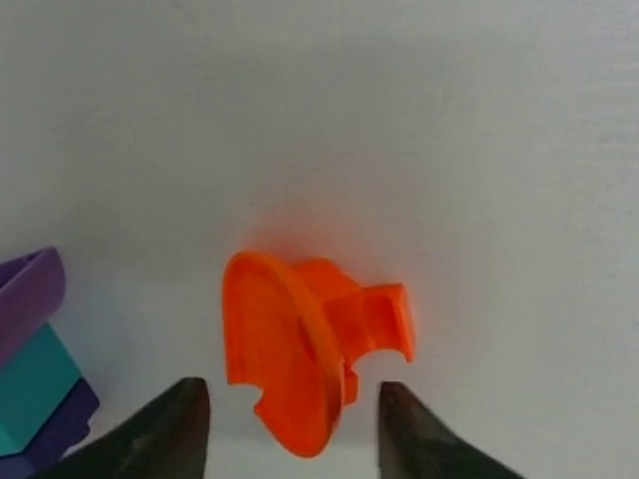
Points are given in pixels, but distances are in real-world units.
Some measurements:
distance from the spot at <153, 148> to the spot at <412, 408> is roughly 80 millimetres
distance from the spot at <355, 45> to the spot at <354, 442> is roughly 101 millimetres
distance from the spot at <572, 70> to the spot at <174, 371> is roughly 120 millimetres
